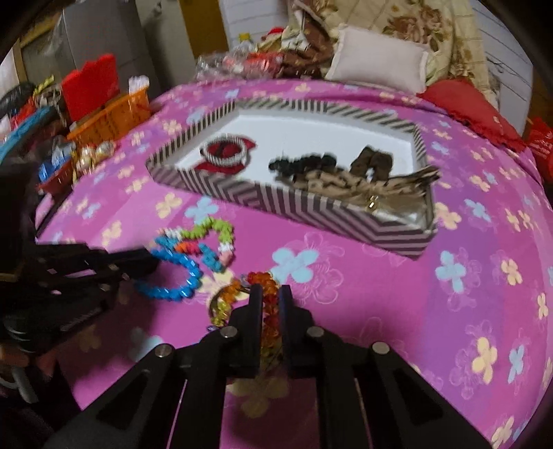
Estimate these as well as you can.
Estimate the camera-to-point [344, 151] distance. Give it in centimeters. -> 24.1
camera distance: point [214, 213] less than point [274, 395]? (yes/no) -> no
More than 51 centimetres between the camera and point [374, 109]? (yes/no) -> no
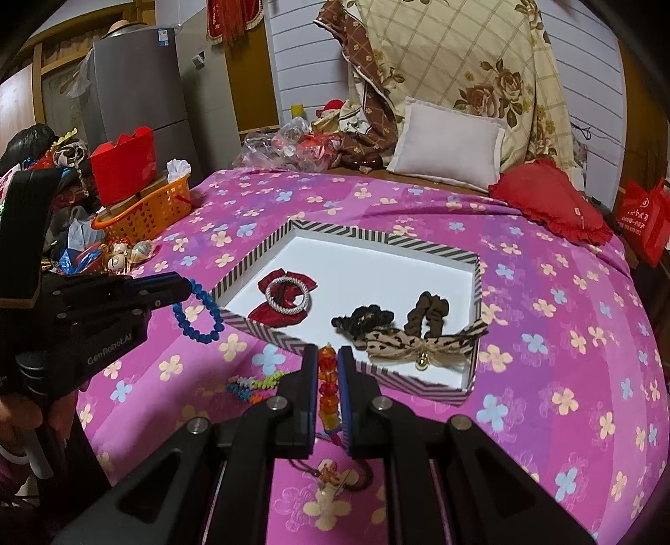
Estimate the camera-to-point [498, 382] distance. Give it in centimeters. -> 21.1
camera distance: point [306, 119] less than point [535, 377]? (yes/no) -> no
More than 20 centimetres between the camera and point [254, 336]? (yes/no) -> yes
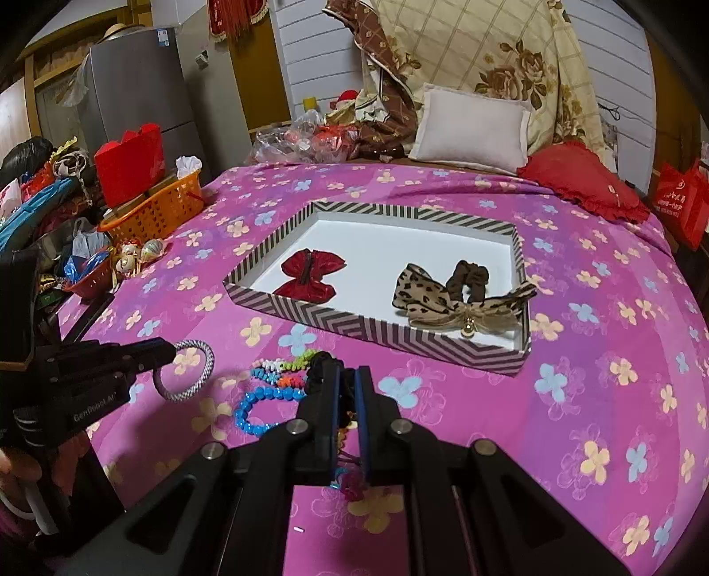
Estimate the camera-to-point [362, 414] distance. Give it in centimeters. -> 9.0
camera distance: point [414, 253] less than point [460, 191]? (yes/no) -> yes
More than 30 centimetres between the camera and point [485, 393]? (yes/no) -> no
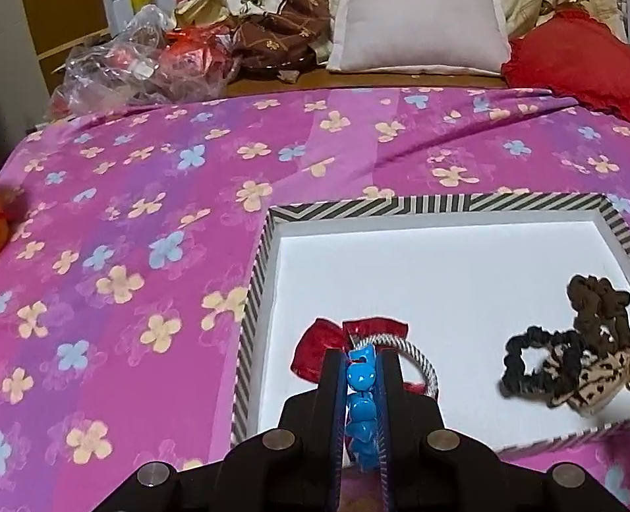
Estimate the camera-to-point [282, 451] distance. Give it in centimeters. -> 7.5
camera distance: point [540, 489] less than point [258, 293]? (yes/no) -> yes
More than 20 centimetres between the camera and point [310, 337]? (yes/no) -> yes
